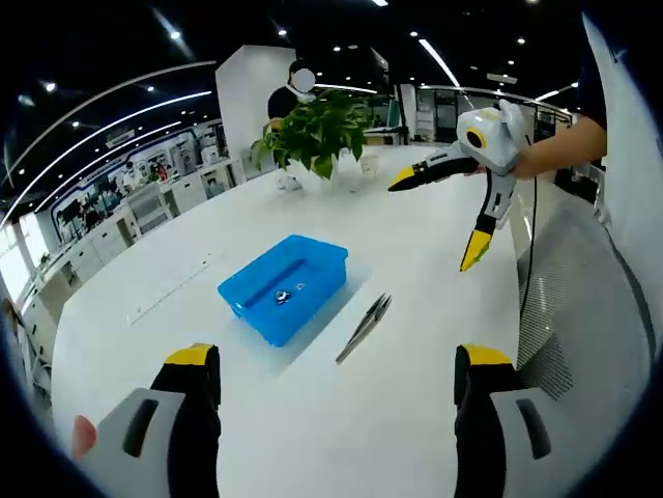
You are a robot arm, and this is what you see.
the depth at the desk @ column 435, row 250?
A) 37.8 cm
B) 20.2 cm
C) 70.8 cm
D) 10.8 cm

A

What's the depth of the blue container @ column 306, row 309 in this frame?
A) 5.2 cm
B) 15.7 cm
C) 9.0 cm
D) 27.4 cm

D

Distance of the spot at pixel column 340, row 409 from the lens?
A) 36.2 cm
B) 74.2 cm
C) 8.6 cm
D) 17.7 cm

D

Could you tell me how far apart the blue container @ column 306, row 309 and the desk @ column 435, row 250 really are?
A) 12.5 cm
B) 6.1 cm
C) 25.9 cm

C

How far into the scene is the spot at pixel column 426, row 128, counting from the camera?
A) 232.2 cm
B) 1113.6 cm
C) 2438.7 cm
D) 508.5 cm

D

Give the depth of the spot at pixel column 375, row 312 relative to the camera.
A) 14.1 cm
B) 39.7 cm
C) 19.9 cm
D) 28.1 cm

D

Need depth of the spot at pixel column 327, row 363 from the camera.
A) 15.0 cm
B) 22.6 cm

B

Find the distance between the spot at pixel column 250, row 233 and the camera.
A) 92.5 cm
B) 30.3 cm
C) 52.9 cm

C

